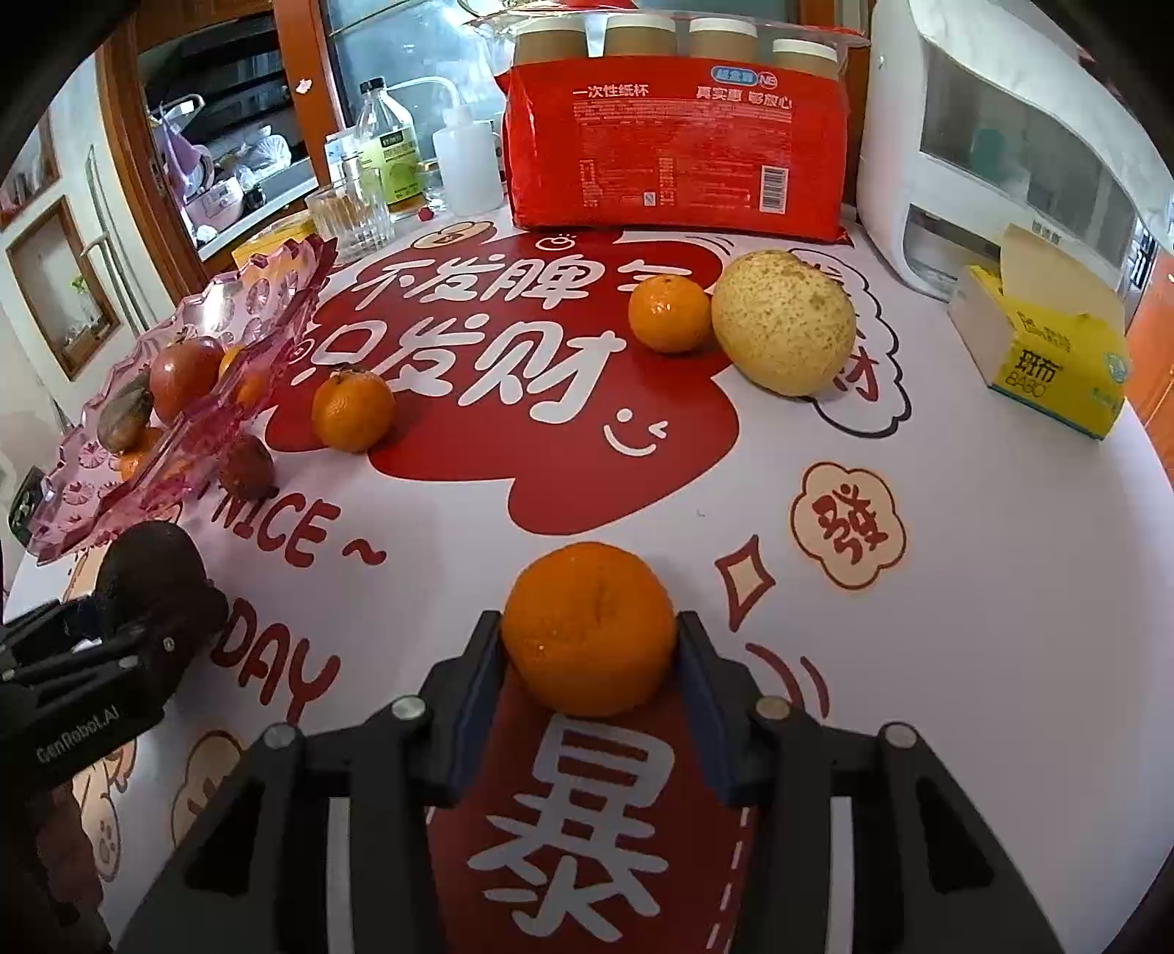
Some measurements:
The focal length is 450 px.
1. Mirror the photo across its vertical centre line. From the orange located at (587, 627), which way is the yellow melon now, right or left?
Left.
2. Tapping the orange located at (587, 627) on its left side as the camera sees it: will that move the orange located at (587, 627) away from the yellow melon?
No.
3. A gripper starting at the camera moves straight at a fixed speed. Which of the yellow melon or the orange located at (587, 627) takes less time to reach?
The orange.
